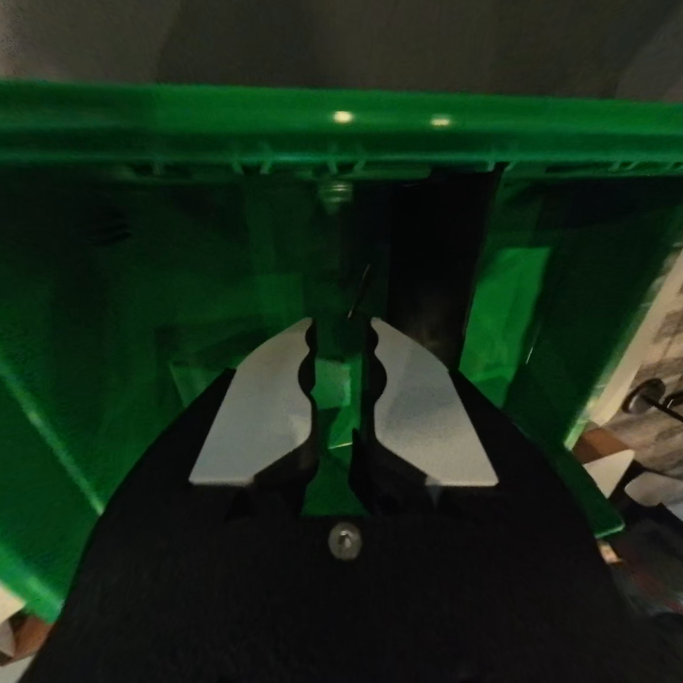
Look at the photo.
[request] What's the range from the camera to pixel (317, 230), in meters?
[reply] 0.151 m
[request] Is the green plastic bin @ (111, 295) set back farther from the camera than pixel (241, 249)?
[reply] nope
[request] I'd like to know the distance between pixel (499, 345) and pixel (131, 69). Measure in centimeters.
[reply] 25.7 cm
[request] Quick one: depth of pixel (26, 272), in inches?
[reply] 3.2 in
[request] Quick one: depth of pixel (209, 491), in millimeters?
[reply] 61 mm
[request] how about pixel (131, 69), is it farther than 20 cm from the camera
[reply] nope
